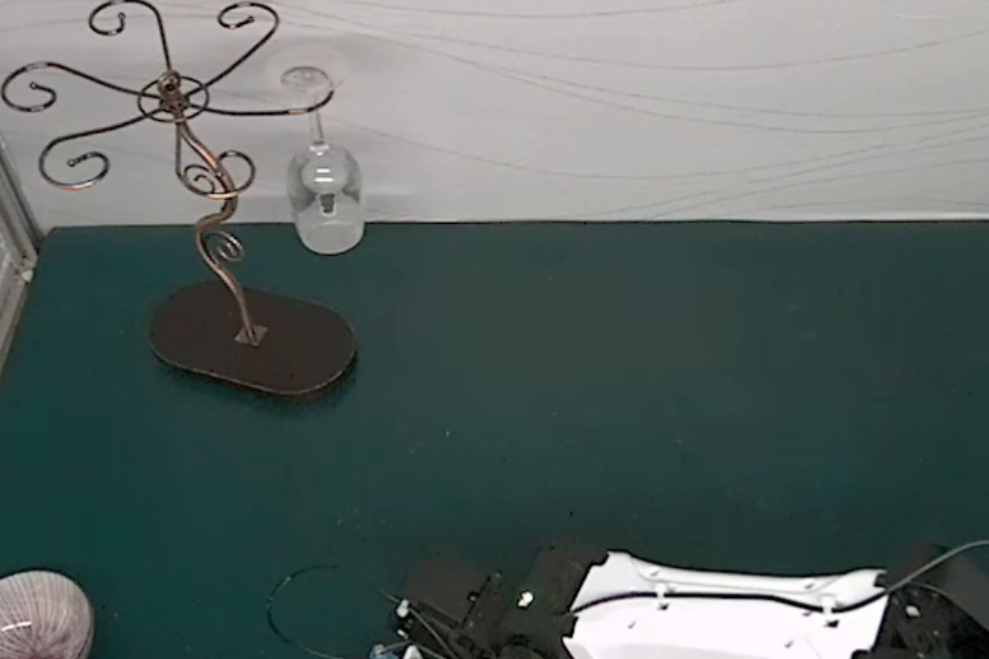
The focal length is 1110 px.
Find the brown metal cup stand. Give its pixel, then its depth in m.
(273, 338), 1.122 m
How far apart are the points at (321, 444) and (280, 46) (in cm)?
37.7
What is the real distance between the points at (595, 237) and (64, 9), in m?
0.588
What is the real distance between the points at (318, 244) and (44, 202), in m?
0.412
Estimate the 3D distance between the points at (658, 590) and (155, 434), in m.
0.653
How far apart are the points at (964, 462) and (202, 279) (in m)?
0.748
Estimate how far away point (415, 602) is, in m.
0.702
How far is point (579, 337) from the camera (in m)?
1.165
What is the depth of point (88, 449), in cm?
105.3
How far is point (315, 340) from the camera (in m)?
1.121
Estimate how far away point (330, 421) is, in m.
1.090
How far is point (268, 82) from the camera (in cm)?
89.8
